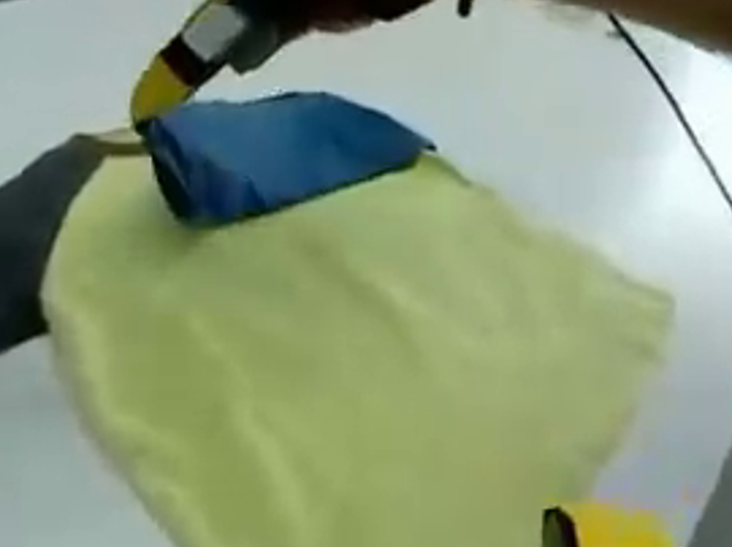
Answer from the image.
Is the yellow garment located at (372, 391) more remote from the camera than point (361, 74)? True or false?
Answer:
False.
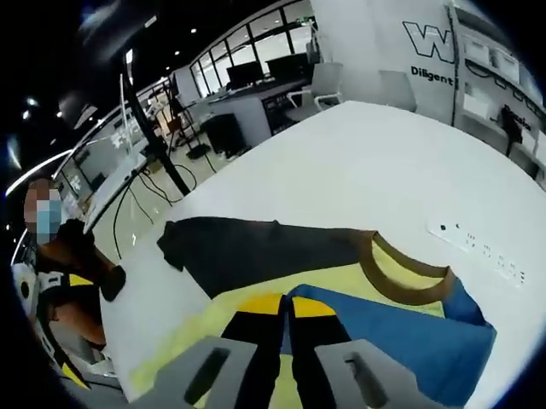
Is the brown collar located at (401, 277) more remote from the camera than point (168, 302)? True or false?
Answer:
False.
